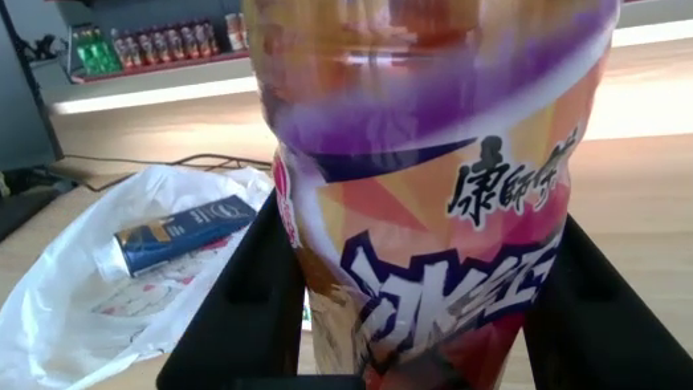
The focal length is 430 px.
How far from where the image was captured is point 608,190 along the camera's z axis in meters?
0.492

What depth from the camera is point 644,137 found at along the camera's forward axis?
572 mm

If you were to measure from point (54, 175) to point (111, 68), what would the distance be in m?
1.456

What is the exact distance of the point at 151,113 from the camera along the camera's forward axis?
31.32 inches

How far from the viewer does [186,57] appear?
82.01 inches

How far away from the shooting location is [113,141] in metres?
0.854

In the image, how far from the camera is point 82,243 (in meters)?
0.511

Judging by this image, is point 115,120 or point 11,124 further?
point 115,120

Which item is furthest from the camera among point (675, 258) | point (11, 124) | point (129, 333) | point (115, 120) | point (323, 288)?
point (115, 120)

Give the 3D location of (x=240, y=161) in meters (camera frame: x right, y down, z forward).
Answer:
(-0.184, -0.059, 0.780)

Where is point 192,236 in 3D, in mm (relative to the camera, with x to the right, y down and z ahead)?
(-192, 53, 565)

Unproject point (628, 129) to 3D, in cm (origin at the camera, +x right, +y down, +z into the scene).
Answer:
(38.8, -9.0, 57.5)

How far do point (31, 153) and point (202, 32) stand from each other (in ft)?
5.050

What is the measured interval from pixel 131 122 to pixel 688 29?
83.6 cm

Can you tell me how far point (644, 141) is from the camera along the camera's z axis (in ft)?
1.843

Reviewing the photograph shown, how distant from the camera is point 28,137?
2.268ft

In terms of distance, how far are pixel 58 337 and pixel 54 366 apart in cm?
3.9

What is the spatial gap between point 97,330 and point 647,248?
0.556m

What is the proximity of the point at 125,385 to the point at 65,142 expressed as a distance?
67.2cm

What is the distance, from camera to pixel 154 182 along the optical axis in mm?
589

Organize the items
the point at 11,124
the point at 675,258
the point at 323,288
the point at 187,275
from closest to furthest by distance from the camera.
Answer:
the point at 323,288 → the point at 675,258 → the point at 187,275 → the point at 11,124

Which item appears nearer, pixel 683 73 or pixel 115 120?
pixel 683 73

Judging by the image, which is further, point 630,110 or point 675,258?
point 630,110
